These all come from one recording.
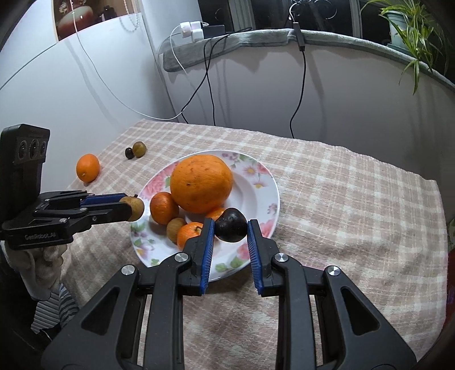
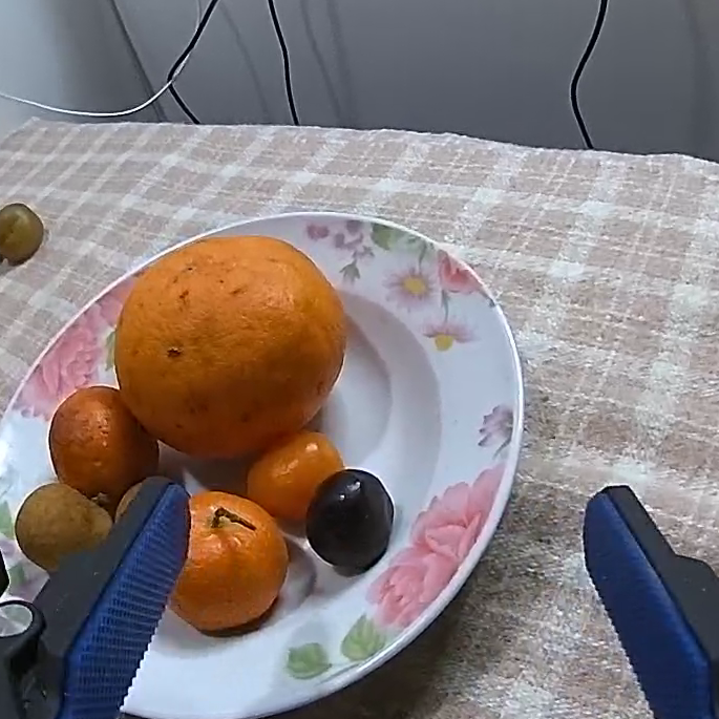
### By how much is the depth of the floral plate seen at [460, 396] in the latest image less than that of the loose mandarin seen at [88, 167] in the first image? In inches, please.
4.9 inches

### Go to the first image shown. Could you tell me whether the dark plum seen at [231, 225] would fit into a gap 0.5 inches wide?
no

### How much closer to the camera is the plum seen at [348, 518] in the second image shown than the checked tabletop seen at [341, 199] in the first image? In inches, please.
1.3 inches

